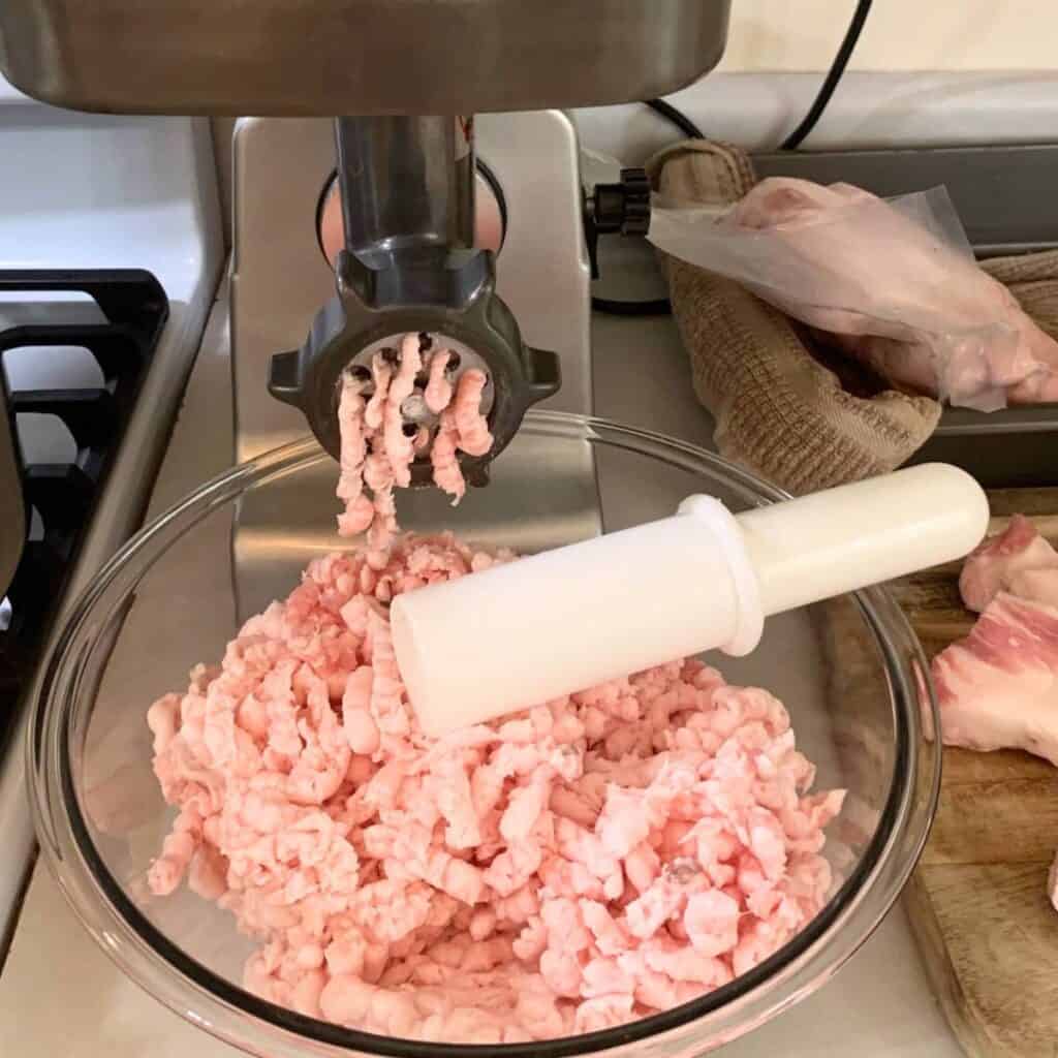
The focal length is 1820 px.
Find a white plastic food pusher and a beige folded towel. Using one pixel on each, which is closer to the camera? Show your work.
White plastic food pusher: at (665, 590), depth ≈ 50.3 cm
Beige folded towel: at (776, 360), depth ≈ 69.2 cm
Compare the depths: 50.3 < 69.2
Closer: white plastic food pusher
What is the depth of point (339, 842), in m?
0.541
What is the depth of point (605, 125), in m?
0.845
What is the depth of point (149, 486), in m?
0.723
